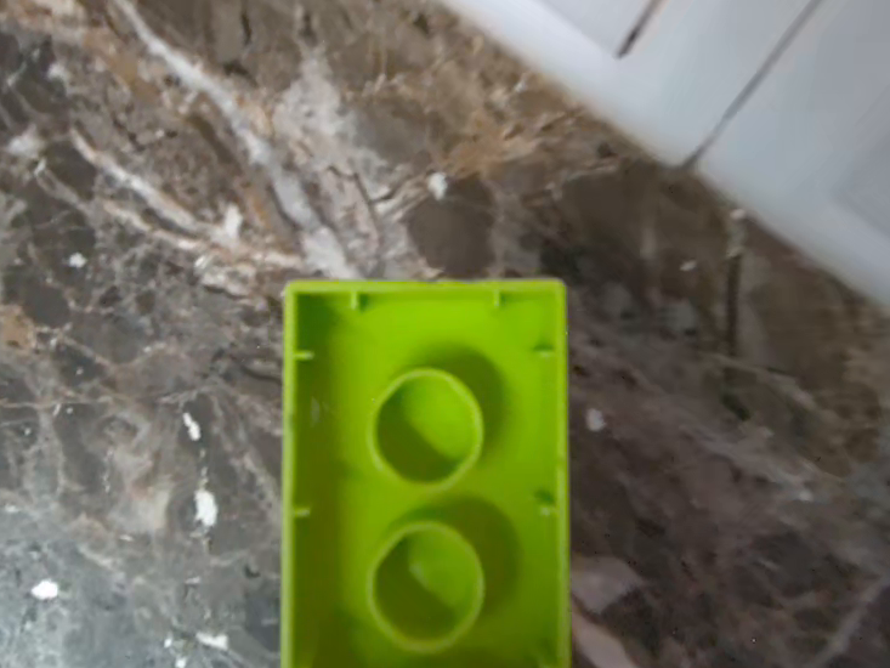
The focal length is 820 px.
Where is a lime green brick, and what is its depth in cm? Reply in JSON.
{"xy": [421, 381], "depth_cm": 9.2}
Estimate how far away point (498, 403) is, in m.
0.092
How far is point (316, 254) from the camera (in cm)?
14.2
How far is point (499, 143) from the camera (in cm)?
14.4
